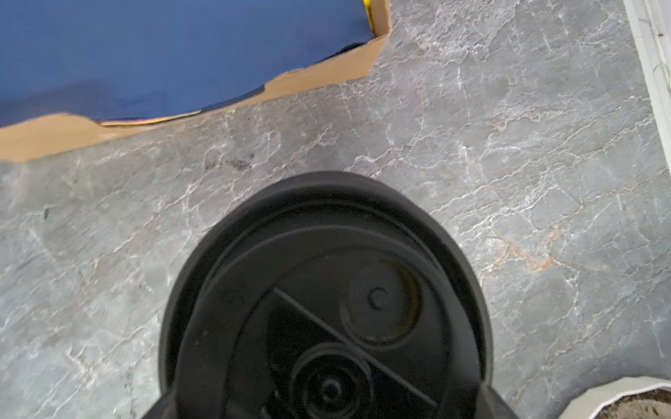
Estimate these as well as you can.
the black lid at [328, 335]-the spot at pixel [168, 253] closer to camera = black lid at [328, 335]
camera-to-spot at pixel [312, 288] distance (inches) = 4
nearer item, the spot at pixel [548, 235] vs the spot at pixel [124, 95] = spot at pixel [124, 95]
